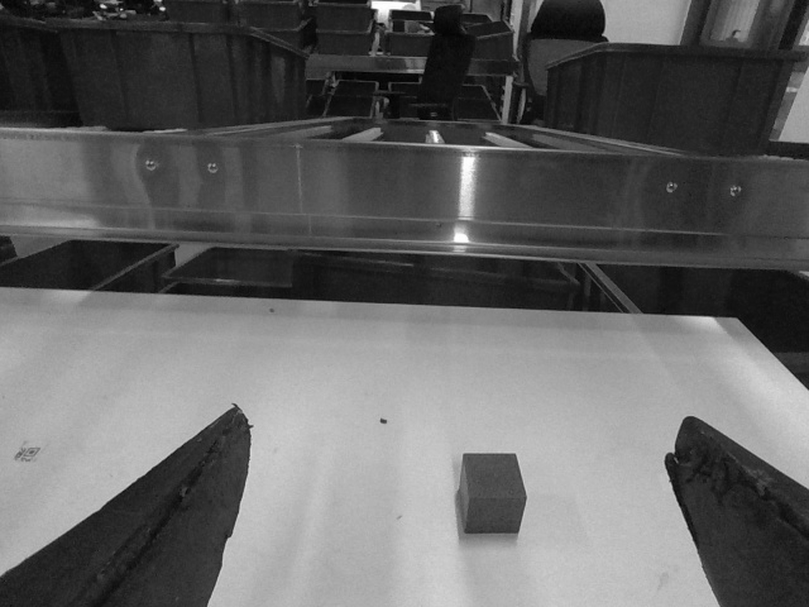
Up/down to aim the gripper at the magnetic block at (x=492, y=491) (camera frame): down
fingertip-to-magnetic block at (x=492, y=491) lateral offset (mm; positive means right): 34
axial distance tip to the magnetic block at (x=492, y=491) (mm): 133
